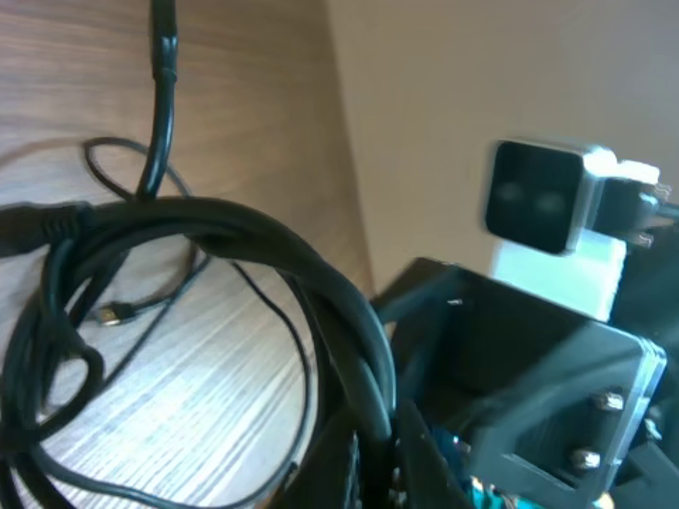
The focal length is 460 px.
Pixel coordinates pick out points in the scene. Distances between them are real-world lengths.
The straight-line distance between the spot at pixel x=562, y=378 and the spot at pixel x=17, y=266 is 30.3 centimetres.
The depth of the spot at pixel x=658, y=431 is 22.5 centimetres.
Relative to the camera, the spot at pixel x=142, y=47 sits at a depth of 38.2 centimetres.
The distance from the camera to the spot at pixel x=17, y=266 is 28.9 centimetres.
The distance from the camera to the spot at pixel x=633, y=328 comes out to 22.2 centimetres.
The distance of the spot at pixel x=658, y=431 from the spot at pixel x=142, y=47 is about 44.6 centimetres.
Weighing the spot at pixel x=330, y=81 against the spot at pixel x=294, y=392 for camera distance, the nearer is the spot at pixel x=294, y=392.
Seen from the camera, the spot at pixel x=562, y=378 lies at a depth of 13.0 centimetres.
